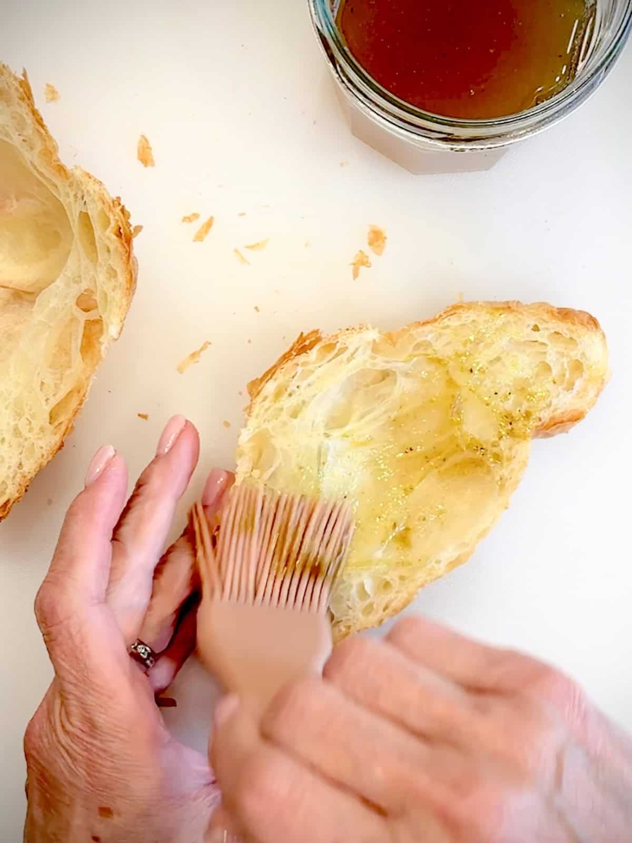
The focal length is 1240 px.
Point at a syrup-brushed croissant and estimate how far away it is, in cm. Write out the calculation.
Pixel: (419, 433)
Endpoints: (239, 481), (596, 322)
Size in the image = sqrt((596 - 239)**2 + (481 - 322)**2) = 391 px
Real size ~ 11.7 cm
Depth = focal length * real size / size in the image = 1240 * 11.7 / 391 = 37.1 cm
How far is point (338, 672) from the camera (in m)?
0.282
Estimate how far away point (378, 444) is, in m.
0.378
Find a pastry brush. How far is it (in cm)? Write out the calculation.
Pixel: (267, 588)
Endpoints: (248, 705), (282, 494)
Size in the image = sqrt((282 - 248)**2 + (705 - 494)**2) = 214 px
Real size ~ 5.9 cm
Depth = focal length * real size / size in the image = 1240 * 5.9 / 214 = 34.2 cm
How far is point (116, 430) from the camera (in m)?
0.400
